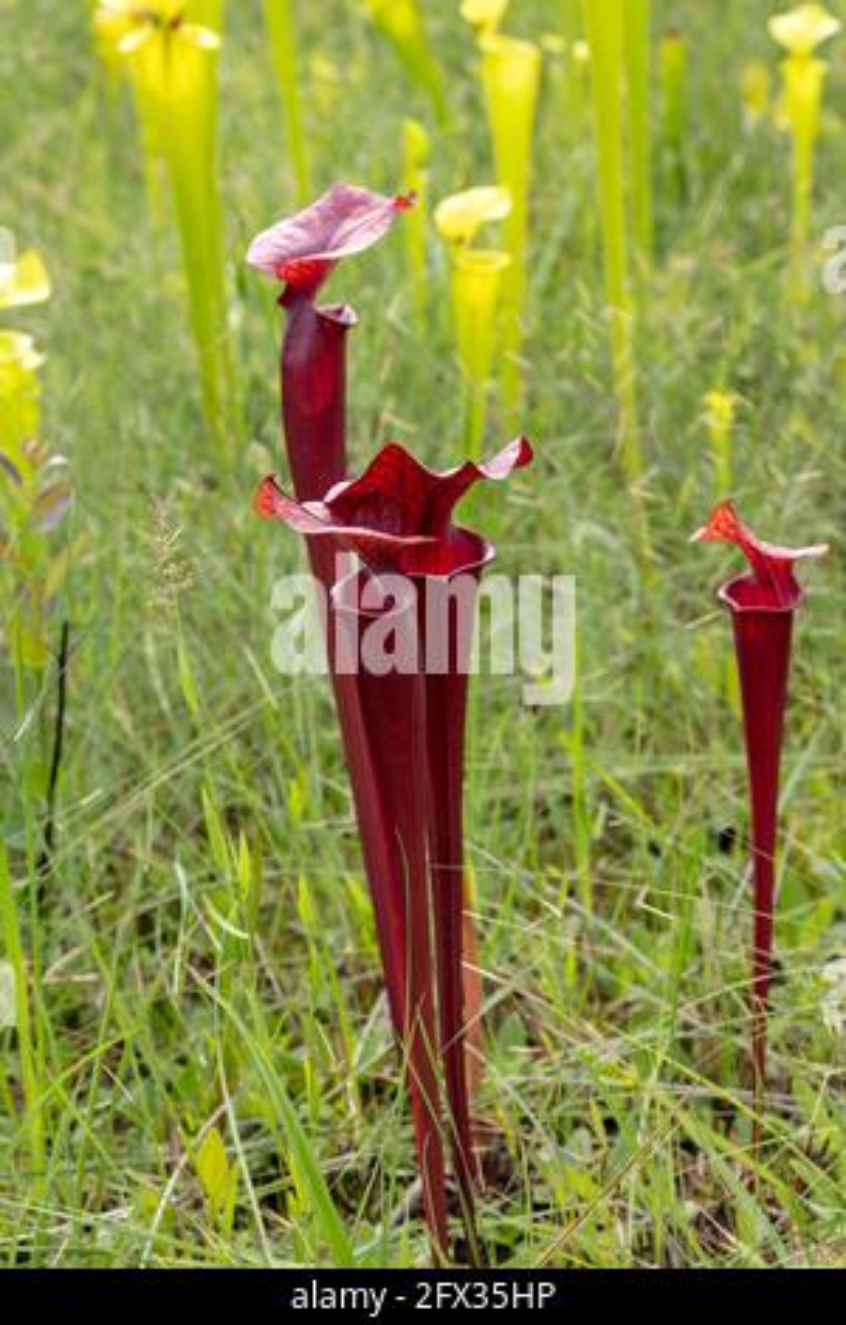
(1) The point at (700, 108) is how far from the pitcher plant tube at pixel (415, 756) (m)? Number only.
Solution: 2.52
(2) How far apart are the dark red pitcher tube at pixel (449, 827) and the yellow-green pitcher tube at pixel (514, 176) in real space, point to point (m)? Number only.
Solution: 1.25
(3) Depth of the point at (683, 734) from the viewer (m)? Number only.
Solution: 3.16
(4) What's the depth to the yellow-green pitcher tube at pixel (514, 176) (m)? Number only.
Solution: 3.47
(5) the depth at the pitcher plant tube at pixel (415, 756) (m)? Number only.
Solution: 2.28
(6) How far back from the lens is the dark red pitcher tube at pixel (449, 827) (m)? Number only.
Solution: 2.40
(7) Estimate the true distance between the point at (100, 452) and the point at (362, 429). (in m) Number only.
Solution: 0.32
